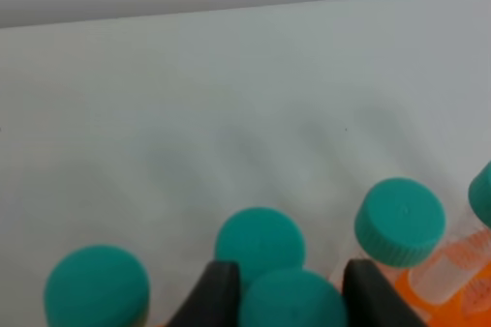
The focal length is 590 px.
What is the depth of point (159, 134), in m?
0.277
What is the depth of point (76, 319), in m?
0.111
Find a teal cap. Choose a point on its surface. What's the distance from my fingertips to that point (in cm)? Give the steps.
Where the fingertips would meet: at (292, 303), depth ≈ 12.4 cm
Teal cap: at (95, 296), depth ≈ 11.5 cm
Ahead = object depth - fingertip depth = 11.5 - 12.4 = -0.9 cm
Right of the fingertips ≈ -3.8 cm
Down from the fingertips ≈ -0.4 cm
Total distance = sqrt(ahead^2 + right^2 + down^2) = sqrt((-0.9)^2 + (-3.8)^2 + (-0.4)^2) = 3.9 cm
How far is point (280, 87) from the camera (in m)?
0.311
